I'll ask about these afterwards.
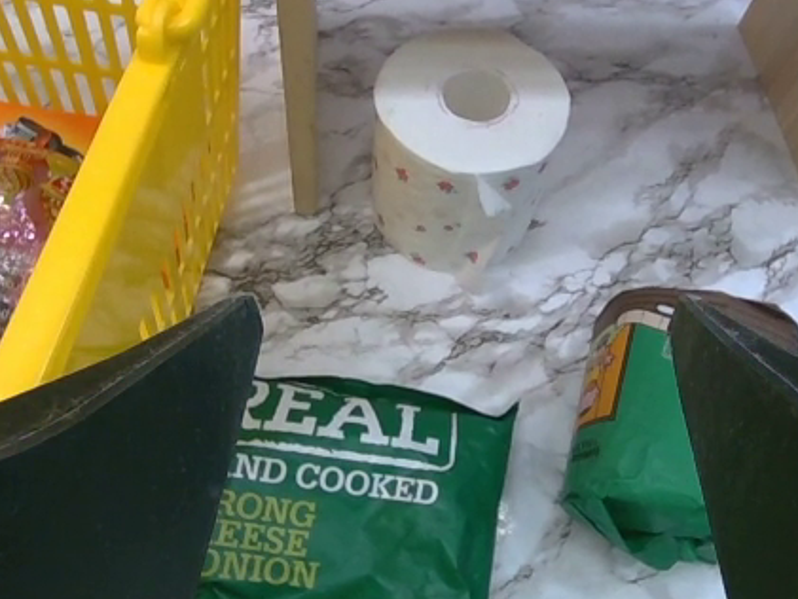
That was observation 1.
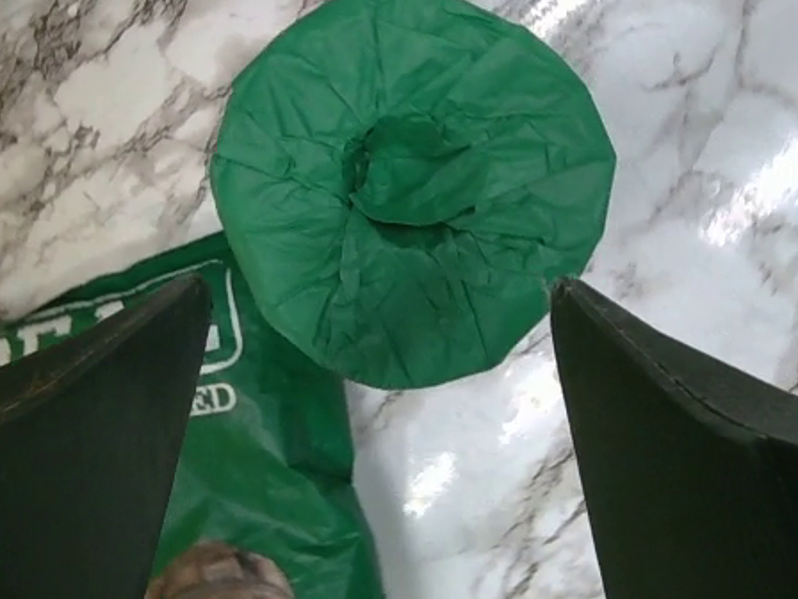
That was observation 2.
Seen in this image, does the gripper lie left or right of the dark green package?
right
